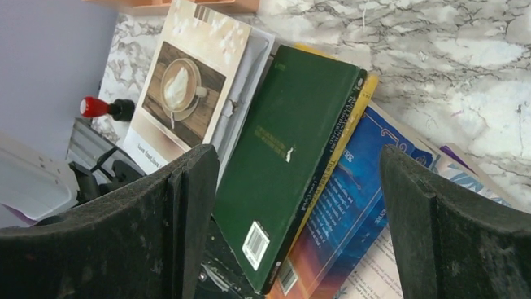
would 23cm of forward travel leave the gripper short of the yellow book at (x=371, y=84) No.
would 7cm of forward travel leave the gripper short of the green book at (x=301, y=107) Yes.
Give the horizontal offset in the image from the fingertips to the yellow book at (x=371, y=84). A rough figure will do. 6cm right.
